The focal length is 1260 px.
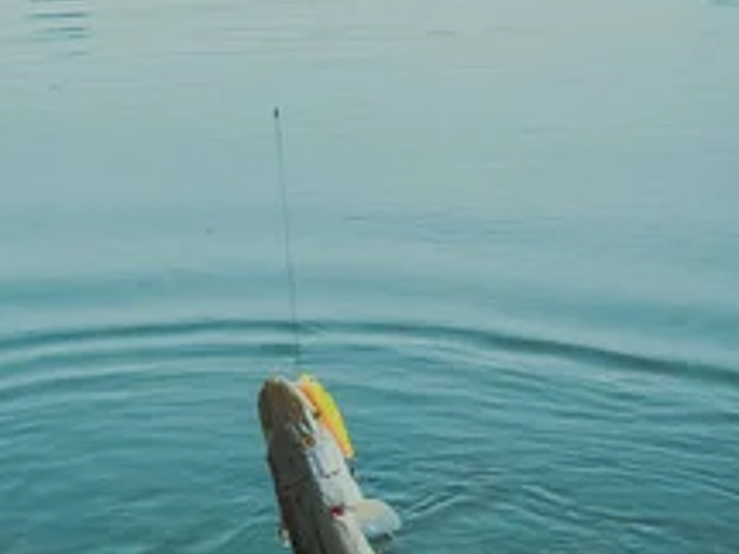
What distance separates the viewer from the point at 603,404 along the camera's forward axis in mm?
7659

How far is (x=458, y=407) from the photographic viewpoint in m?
7.60

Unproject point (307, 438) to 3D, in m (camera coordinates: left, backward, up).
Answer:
(0.25, -4.88, -0.63)

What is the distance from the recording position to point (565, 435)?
732 cm

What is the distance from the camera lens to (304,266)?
9700mm

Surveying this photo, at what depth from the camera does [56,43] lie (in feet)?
56.5

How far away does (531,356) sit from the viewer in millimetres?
8287

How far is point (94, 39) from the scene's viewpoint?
17.5 metres

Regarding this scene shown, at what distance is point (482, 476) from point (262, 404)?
7.21 feet

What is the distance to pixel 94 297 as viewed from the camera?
8910 millimetres

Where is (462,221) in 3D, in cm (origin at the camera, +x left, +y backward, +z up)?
(-74, -1067, 45)

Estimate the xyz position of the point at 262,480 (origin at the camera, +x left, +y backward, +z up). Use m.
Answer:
(0.59, -6.83, -1.11)

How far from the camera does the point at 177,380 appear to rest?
7847 millimetres
